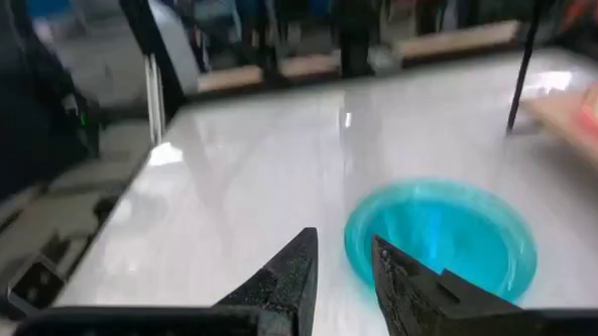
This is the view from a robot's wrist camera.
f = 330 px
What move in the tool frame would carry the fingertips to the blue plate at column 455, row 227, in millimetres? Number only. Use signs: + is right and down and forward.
(126, 90, 175)

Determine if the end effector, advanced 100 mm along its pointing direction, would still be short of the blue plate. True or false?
True.

